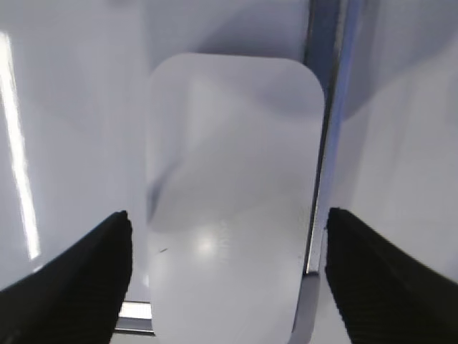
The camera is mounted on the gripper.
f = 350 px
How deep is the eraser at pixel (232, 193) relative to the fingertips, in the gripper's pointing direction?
About 0.012 m, forward only.
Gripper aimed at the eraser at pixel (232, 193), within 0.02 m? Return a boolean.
true
